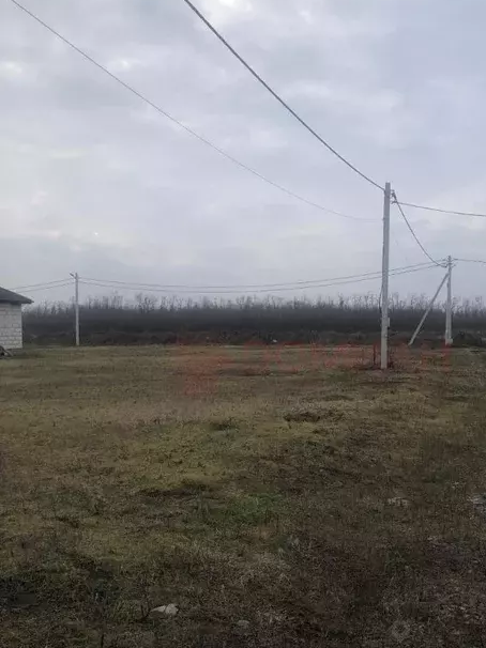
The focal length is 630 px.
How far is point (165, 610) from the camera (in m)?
3.420
